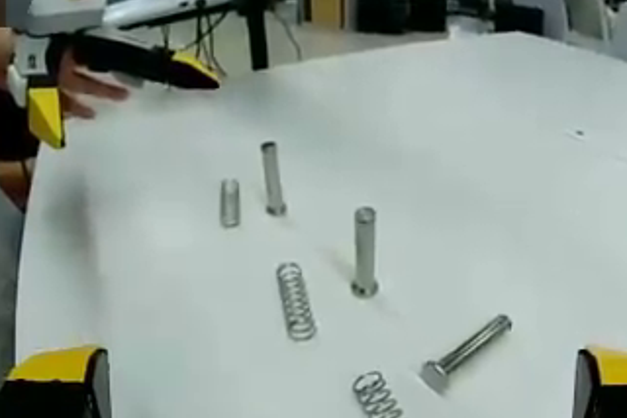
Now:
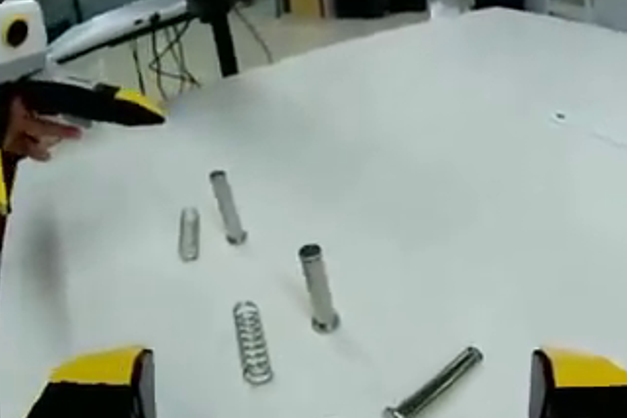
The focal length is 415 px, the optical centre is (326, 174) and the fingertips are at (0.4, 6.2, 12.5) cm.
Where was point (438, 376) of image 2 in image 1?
[473, 338]
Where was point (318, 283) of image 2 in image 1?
[366, 248]
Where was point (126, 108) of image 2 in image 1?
[181, 71]
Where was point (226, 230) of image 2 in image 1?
[267, 201]
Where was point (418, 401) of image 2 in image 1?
[455, 358]
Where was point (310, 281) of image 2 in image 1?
[359, 245]
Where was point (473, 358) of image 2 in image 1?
[503, 325]
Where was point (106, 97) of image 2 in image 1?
[163, 58]
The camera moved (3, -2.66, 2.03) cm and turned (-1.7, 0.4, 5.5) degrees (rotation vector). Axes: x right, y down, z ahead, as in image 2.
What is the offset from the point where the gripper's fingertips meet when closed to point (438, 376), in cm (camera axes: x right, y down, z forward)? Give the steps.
In image 1: (473, 338)
Lens distortion: too large to triangulate
Depth ≈ 18.9 cm
Right of the camera ≈ 5.7 cm
Down from the camera ≈ 10.3 cm
From the fingertips = (right, down, depth) − fingertips = (5.7, 10.3, 18.9) − (0.4, 6.2, 12.5) = (5.3, 4.1, 6.4) cm
If I closed now, would that point be between the fingertips? no
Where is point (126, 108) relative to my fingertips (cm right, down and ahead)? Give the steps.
In image 1: (181, 71)
Lens distortion: too large to triangulate
Depth ≈ 29.3 cm
Right of the camera ≈ -15.6 cm
Down from the camera ≈ -5.1 cm
From the fingertips = (right, down, depth) − fingertips = (-15.6, -5.1, 29.3) − (0.4, 6.2, 12.5) = (-16.0, -11.3, 16.8) cm
If I closed now, would that point be between the fingertips? no
